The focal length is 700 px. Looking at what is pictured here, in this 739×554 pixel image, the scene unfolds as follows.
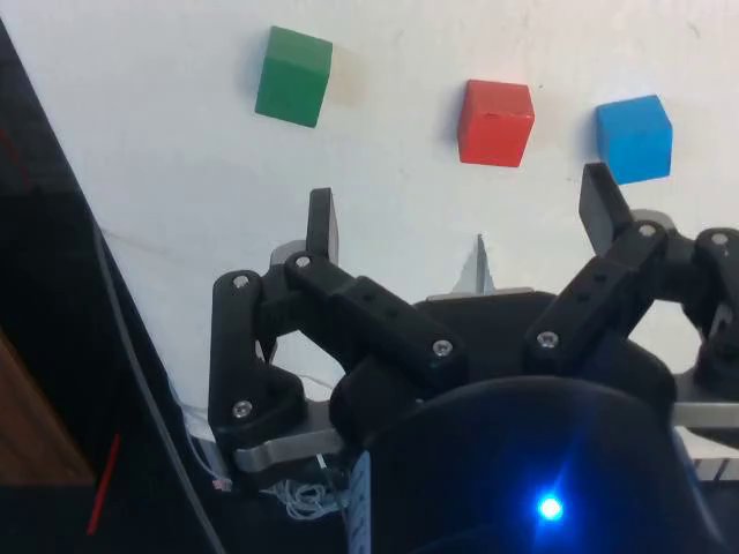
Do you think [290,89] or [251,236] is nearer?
[290,89]

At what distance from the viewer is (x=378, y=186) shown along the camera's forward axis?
0.655m

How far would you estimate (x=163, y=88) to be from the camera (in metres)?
0.587

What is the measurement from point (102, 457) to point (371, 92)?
0.876 metres

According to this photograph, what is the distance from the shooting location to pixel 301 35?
0.550m

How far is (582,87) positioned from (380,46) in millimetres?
169

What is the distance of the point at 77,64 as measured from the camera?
573 mm

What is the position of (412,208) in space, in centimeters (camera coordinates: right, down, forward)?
(3.9, -7.8, 67.4)

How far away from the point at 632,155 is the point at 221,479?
0.801 metres

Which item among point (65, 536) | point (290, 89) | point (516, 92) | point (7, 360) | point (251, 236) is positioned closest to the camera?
point (290, 89)

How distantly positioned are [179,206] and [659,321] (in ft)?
1.733

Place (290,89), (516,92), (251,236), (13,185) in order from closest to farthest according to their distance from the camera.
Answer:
(290,89) → (516,92) → (251,236) → (13,185)

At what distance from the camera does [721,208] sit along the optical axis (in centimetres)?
66.5

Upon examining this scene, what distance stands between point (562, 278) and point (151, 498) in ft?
2.542

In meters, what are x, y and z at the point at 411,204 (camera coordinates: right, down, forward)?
(0.038, -0.081, 0.670)

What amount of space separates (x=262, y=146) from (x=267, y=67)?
0.115 meters

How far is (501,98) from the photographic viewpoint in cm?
55.7

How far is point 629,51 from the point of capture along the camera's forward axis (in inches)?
21.89

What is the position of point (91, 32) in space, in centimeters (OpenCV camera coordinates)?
(-21.9, -20.1, 55.4)

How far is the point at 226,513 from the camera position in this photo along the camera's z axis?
110.8 cm

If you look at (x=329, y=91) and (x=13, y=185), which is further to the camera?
(x=13, y=185)

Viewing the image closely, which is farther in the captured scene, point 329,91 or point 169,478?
point 169,478

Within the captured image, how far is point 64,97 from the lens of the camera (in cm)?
59.6
